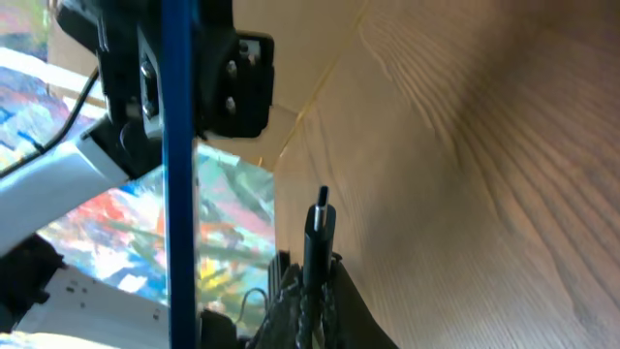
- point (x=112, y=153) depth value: 0.264 m.
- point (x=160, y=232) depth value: 1.126 m.
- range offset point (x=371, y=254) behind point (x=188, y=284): 0.307 m.
